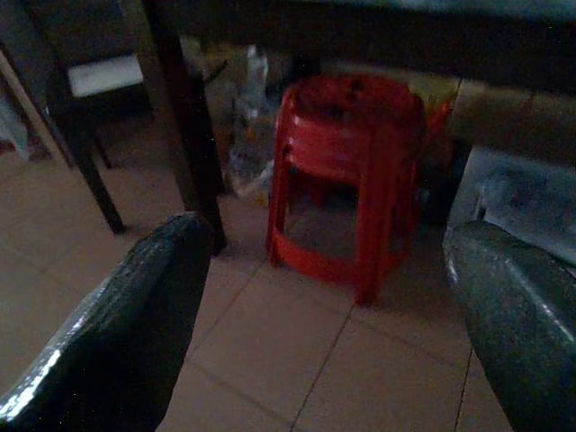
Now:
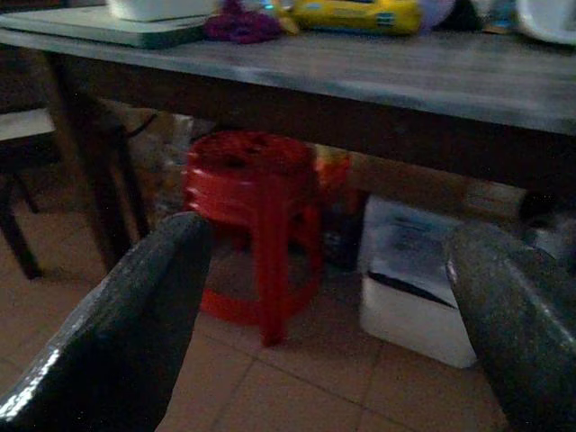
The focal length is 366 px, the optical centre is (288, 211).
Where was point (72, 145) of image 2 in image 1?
[164, 95]
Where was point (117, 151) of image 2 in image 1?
[195, 102]
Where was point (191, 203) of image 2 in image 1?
[288, 157]
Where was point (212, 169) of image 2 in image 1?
[314, 118]
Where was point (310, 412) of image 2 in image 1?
[410, 373]
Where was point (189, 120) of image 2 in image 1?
[265, 64]
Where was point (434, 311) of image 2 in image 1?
hidden
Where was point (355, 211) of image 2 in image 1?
[451, 163]
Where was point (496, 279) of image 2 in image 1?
on the gripper
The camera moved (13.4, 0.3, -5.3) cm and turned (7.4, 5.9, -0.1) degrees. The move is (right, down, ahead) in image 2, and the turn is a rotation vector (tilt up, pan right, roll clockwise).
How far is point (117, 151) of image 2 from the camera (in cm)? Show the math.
Same point in image 1: (195, 102)
Lens distortion: small
With the camera's turn undone = (195, 102) rotated by (-7.4, -5.9, 0.1) degrees = (157, 149)
Disparity in x = 157 - 117 = 40 px
Pixels from centre = 157 - 288 = -131 px
Depth = (focal length * move right - pixels from centre * move ahead) / disparity = (366 * 13.4 - (-131) * (-5.3)) / 40 = (4904.4 - 694.3) / 40 = 4210.1 / 40 = 105.3 cm
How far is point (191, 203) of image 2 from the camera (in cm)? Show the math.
Same point in image 1: (288, 157)
Lens distortion: small
With the camera's turn undone = (288, 157) rotated by (-7.4, -5.9, 0.1) degrees = (250, 205)
Disparity in x = 250 - 191 = 59 px
Pixels from centre = 250 - 288 = -38 px
Depth = (focal length * move right - pixels from centre * move ahead) / disparity = (366 * 13.4 - (-38) * (-5.3)) / 59 = (4904.4 - 201.4) / 59 = 4703 / 59 = 79.7 cm
